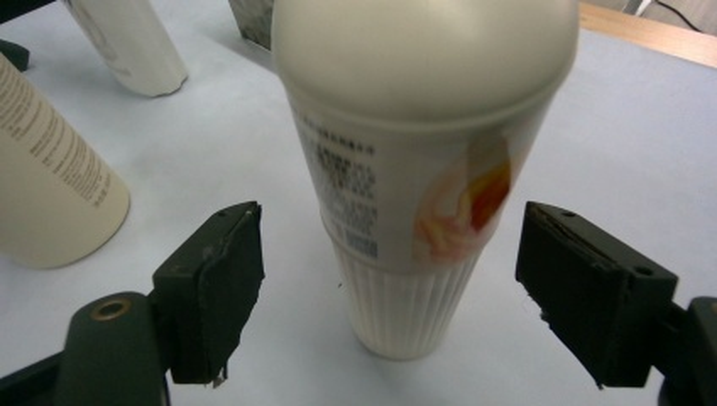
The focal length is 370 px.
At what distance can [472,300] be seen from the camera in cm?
20.4

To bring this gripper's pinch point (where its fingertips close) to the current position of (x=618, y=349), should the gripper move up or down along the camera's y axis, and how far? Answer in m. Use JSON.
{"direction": "down", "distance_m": 0.021}

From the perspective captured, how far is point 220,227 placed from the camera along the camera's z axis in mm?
82

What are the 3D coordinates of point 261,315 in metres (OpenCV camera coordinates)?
(-0.055, 0.064, 0.208)

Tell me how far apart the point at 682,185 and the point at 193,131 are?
354mm

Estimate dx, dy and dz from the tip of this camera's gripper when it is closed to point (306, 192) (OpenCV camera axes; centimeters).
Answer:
(-4.4, -1.4, 14.3)

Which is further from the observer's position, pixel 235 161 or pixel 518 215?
pixel 235 161

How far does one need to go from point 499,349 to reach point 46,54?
1.653 ft

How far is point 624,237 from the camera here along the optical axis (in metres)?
0.22

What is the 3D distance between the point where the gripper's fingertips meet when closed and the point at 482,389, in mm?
120

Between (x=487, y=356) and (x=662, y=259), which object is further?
(x=662, y=259)

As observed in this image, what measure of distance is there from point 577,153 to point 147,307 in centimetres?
27.8

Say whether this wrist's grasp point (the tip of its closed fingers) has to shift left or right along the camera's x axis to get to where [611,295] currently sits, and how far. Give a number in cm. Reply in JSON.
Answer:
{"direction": "right", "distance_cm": 3.8}

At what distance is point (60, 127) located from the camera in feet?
0.67

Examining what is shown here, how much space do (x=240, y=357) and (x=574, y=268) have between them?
175mm

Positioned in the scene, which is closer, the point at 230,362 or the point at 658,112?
the point at 230,362

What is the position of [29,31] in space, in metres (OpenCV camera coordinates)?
(-0.373, -0.194, 0.416)

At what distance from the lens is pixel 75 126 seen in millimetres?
316

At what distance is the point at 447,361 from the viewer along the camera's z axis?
0.19 meters

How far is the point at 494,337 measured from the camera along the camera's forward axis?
7.57 inches

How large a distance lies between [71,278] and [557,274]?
0.27 metres

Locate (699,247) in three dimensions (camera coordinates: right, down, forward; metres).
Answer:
(0.198, 0.026, 0.212)

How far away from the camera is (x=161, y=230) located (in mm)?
246

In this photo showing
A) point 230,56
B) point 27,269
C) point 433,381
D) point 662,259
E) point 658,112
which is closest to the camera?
point 433,381

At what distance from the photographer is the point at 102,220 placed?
234mm

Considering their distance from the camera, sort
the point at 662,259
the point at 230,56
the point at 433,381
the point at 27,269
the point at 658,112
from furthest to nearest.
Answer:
the point at 230,56
the point at 658,112
the point at 27,269
the point at 662,259
the point at 433,381

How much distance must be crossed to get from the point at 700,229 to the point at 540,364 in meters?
0.14
